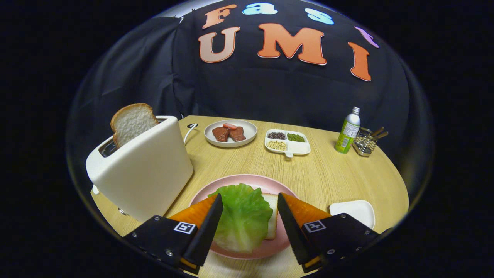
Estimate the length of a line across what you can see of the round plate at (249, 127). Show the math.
True size: about 21.0 cm
Edges: (204, 133), (256, 133)
Size in pixels = 256 - 204 = 52 px
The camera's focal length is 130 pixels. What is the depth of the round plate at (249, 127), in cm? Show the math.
Depth = focal length * true size / size in pixels = 130 * 21.0 / 52 = 52.5 cm
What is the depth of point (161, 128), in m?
0.171
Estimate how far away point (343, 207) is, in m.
0.195
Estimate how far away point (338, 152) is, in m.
0.410
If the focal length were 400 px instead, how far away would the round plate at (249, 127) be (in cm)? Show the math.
Depth = focal length * true size / size in pixels = 400 * 21.0 / 52 = 161.5 cm
